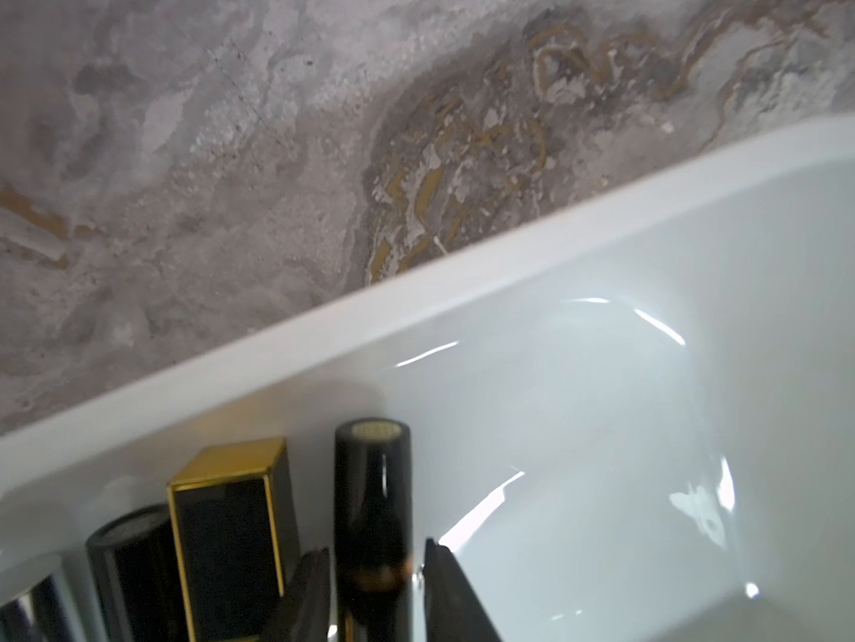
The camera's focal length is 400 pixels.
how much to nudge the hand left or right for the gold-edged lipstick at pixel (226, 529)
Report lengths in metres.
0.033 metres left
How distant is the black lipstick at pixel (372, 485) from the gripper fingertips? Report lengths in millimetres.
around 19 millimetres
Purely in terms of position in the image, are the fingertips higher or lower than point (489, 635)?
higher
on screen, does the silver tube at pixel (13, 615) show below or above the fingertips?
below
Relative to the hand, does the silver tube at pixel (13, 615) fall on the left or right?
left
